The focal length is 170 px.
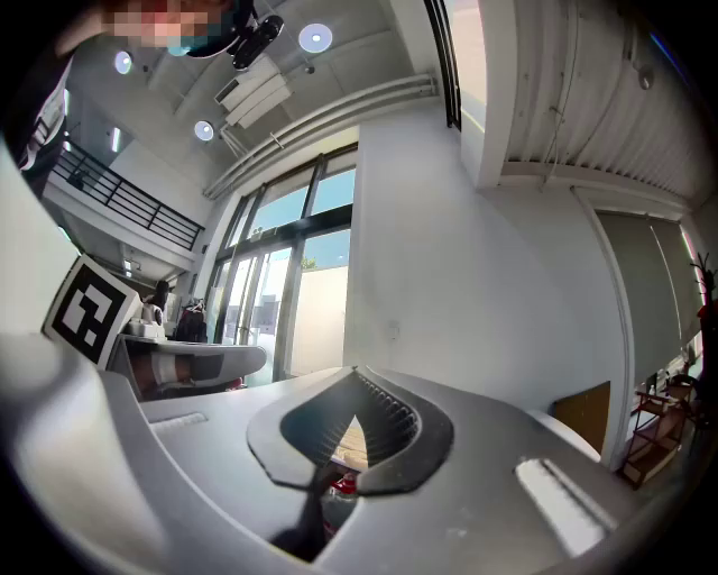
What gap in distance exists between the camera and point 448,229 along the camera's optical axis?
1.170 metres

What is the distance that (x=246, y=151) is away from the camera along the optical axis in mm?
2871

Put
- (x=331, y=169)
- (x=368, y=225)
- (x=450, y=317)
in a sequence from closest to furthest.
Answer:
(x=450, y=317), (x=368, y=225), (x=331, y=169)

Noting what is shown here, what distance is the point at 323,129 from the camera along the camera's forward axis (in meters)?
2.379

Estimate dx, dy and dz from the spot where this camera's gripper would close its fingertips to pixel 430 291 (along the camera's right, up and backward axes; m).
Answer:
(0.495, 0.009, -0.996)

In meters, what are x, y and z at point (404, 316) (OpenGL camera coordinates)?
(0.312, -0.213, -1.124)

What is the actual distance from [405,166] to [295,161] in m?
2.550

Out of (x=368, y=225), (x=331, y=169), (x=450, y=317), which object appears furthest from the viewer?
(x=331, y=169)

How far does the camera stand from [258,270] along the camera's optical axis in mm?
2344

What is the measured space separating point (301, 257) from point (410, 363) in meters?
1.755

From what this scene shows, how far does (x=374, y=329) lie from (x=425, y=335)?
0.357 meters

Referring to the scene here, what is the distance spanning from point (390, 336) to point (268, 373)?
1.610m

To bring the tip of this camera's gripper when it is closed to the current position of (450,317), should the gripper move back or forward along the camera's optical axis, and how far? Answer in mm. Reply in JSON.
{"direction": "forward", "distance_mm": 897}

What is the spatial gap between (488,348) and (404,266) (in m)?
0.789

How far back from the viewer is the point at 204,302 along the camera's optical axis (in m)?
2.775

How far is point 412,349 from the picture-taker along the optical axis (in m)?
1.038

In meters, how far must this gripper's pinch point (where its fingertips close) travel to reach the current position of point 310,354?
1.731

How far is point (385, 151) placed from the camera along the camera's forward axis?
1.720 metres

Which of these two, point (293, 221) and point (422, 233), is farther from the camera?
point (293, 221)

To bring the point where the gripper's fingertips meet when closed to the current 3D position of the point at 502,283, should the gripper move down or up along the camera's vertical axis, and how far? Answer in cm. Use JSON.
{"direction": "up", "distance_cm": 6.2}

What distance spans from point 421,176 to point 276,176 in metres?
3.322

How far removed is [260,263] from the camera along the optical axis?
2.379 metres

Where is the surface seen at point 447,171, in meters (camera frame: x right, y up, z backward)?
(0.835, 1.075, -1.318)

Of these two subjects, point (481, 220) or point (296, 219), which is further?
point (296, 219)

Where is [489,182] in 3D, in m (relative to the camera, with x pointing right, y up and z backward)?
(1.084, 0.849, -1.066)

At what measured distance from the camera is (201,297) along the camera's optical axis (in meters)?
2.765

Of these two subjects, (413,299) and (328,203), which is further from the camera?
(328,203)
